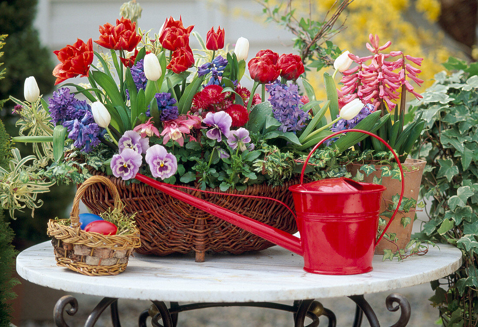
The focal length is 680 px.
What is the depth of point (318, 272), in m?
1.216
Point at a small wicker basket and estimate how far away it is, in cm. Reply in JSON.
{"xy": [91, 243], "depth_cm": 117.3}
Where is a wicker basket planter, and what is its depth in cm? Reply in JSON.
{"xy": [195, 222], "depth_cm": 129.4}
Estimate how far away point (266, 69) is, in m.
1.286
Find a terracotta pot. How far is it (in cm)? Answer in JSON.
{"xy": [387, 196], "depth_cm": 134.1}
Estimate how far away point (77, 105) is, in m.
1.263
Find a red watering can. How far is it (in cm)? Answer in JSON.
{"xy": [317, 219], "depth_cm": 119.5}
